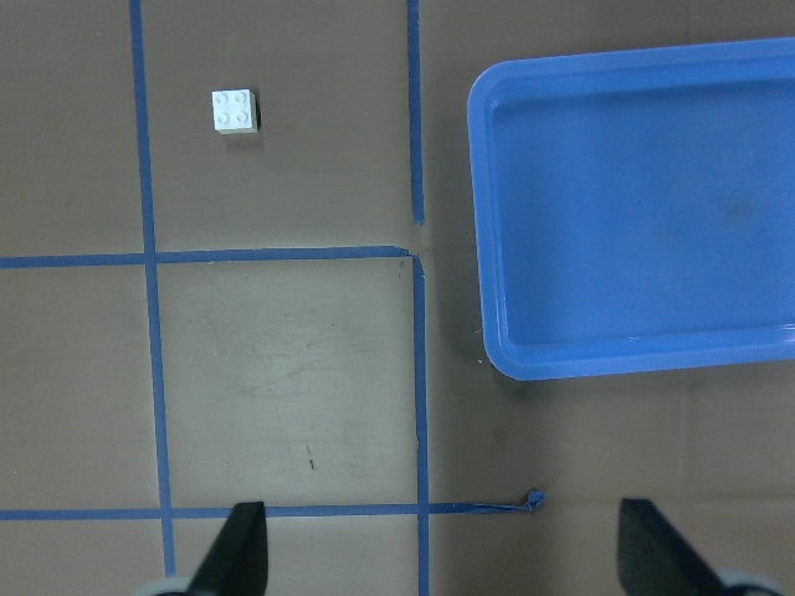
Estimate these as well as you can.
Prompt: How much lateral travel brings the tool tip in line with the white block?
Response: left 15.5 centimetres

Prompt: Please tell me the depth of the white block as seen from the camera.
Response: approximately 49.2 centimetres

